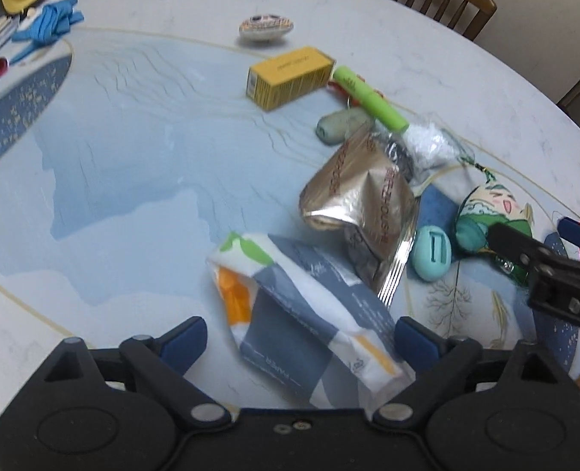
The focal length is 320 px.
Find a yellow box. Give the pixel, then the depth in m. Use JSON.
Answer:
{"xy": [289, 77], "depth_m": 0.229}

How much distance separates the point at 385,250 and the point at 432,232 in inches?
2.19

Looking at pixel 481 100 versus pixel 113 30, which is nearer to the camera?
pixel 113 30

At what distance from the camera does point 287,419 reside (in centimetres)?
5.7

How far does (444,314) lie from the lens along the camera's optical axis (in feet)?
0.671

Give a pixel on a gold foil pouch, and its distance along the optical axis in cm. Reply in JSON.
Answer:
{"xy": [361, 203], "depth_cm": 17.0}

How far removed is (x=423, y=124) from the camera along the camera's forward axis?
0.818 feet

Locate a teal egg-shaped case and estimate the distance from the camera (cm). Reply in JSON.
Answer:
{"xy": [432, 252], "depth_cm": 20.1}

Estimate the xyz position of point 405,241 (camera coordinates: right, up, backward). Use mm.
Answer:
(78, -3, -208)

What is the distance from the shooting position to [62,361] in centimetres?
7.2

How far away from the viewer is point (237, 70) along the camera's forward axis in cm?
26.6

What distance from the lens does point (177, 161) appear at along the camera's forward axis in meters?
0.216

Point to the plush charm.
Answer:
(490,216)

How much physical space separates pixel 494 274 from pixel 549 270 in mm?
119

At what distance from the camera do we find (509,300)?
0.220m

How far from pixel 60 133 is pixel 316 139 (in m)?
0.219

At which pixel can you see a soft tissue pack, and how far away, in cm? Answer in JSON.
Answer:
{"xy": [306, 314], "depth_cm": 12.6}

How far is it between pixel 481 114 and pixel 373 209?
27.3 cm

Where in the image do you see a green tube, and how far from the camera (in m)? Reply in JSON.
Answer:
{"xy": [370, 98], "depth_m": 0.239}

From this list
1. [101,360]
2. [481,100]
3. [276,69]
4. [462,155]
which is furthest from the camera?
[481,100]

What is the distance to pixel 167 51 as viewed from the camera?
266 millimetres

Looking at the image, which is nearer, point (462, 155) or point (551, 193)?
point (462, 155)

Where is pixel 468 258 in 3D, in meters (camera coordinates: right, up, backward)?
(0.143, -0.017, -0.228)
